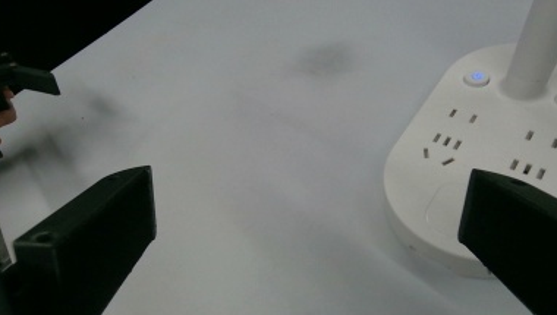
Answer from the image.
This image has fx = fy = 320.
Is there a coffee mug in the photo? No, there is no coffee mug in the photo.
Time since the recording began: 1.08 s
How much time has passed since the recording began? 1.08 s have passed since the recording began.
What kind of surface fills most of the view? Most of the view is a plain, pale grey-white flat surface.
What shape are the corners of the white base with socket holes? The corners of the white base are rounded.
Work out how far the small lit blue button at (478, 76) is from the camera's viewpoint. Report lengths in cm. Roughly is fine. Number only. 22
